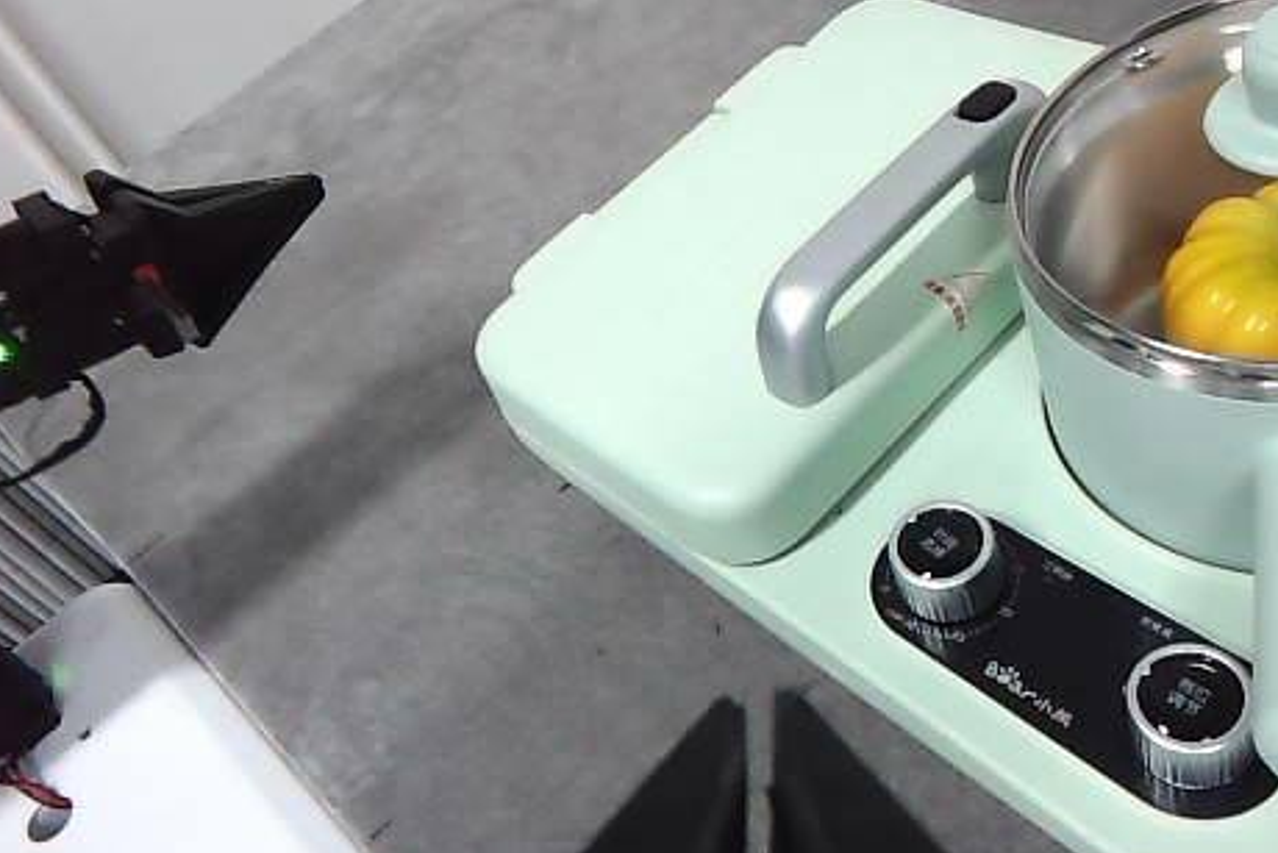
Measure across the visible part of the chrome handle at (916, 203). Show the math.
Physical size ≈ 13.5 cm
Opposite edges: (764, 374), (1026, 82)
Size in pixels = √((1026 - 764)² + (374 - 82)²) = 392 px
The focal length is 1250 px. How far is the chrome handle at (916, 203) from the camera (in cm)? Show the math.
Depth = focal length × physical size / size in pixels = 1250 × 13.5 / 392 = 43.0 cm
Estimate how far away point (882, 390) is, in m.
0.419
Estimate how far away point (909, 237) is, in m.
0.430
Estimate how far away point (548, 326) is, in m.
0.475
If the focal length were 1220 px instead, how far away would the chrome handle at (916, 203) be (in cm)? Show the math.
Depth = focal length × physical size / size in pixels = 1220 × 13.5 / 392 = 42.0 cm
